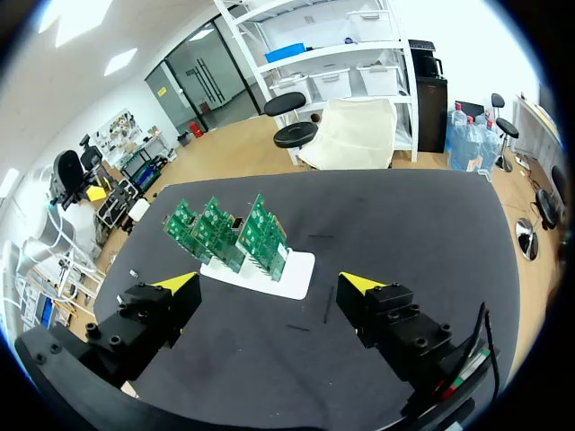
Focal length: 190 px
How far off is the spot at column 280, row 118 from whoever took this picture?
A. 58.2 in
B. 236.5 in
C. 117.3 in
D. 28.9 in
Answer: A. 58.2 in
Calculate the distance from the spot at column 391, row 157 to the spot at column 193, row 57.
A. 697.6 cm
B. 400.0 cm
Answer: B. 400.0 cm
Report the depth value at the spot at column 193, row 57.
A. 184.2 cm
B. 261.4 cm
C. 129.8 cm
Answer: B. 261.4 cm
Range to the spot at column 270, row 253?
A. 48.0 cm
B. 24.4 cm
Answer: B. 24.4 cm
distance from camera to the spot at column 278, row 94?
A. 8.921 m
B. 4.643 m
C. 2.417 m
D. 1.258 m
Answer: D. 1.258 m
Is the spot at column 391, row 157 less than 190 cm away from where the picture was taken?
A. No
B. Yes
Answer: B. Yes
